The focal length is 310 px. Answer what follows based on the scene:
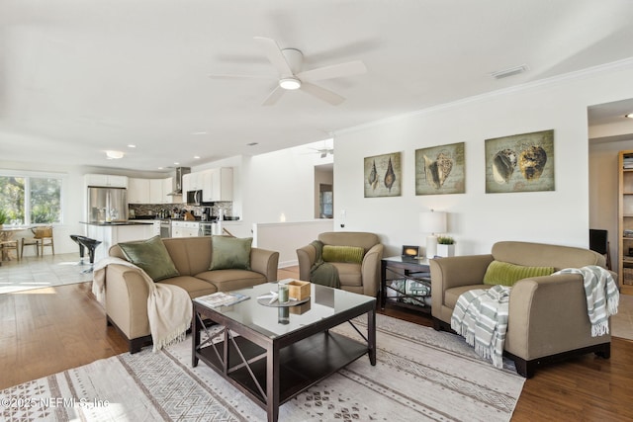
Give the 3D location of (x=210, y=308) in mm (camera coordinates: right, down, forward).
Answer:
(-759, 699, 2188)

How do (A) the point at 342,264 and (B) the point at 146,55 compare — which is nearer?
(B) the point at 146,55

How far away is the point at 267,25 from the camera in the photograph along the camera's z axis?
2137mm

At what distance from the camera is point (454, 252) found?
362cm

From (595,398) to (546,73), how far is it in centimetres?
275

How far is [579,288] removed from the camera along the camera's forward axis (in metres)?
2.26

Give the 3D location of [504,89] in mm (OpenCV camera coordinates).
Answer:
(2043, -1319, 3322)

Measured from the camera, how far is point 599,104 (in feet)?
9.47

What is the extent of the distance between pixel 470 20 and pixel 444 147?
75.1 inches

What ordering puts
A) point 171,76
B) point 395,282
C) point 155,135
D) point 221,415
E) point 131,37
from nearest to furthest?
1. point 221,415
2. point 131,37
3. point 171,76
4. point 395,282
5. point 155,135

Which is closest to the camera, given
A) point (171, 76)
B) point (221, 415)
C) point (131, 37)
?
point (221, 415)

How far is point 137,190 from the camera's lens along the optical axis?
9.28 meters

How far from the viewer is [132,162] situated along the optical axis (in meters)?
8.12

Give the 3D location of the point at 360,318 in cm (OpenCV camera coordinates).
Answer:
(47, 115, 327)

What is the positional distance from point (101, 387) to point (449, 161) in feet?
13.1

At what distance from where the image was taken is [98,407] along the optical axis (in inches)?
73.0

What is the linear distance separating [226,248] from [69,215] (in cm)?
744

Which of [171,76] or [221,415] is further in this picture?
[171,76]

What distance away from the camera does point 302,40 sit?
230 centimetres

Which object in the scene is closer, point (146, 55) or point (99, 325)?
point (146, 55)

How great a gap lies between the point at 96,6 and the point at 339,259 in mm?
3507

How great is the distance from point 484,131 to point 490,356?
243 centimetres

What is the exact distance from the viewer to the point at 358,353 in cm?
225
